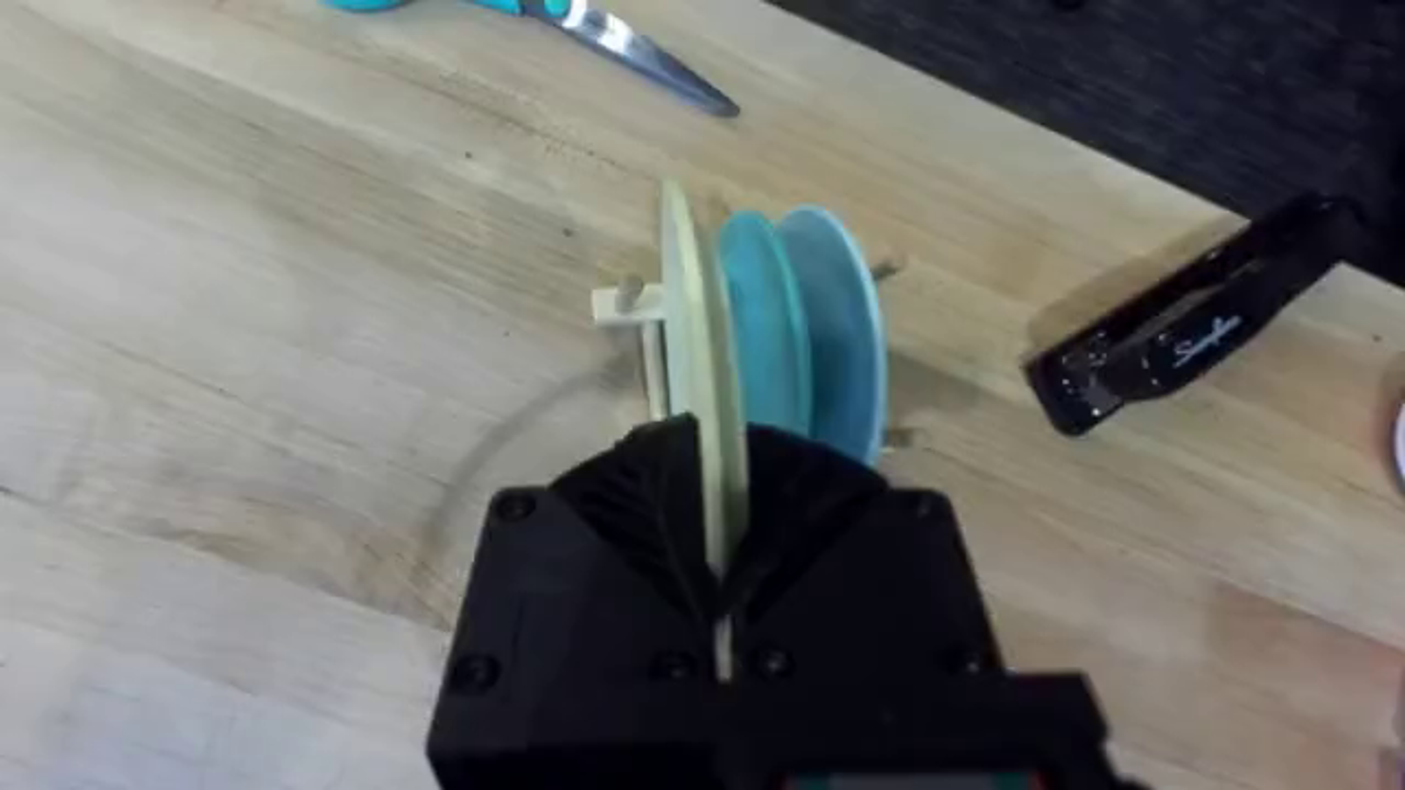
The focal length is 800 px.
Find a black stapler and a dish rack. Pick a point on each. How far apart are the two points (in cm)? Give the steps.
Black stapler: pixel (1186, 343), depth ≈ 32.9 cm
Dish rack: pixel (626, 303), depth ≈ 33.6 cm
Difference in the image plane ≈ 23.1 cm
Depth difference = 33.6 − 32.9 = 0.7 cm
Straight-line distance = √(difference in the image plane² + depth difference²) = √(23.1² + 0.7²) = 23.1 cm
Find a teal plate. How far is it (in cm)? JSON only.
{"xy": [767, 330], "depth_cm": 26.6}
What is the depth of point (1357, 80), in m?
1.47
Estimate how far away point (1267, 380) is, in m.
0.41
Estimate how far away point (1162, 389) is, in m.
0.33
